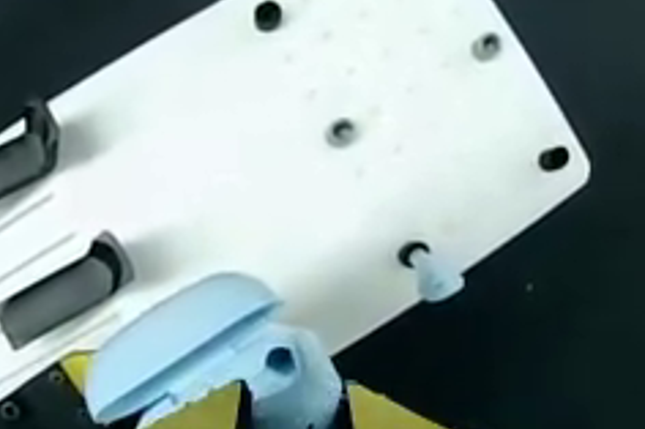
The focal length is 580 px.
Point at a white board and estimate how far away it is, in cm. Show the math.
Location: (203, 159)
Opposite edges: (150, 41), (335, 354)
Apparent span = √((335 − 150)² + (354 − 41)²) = 364 px
True span ≈ 16.0 cm
Distance from the camera = focal length × true span / apparent span = 580 × 16.0 / 364 = 25.5 cm
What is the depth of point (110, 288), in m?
0.21
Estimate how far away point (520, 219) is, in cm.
24.8
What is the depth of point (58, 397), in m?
0.12
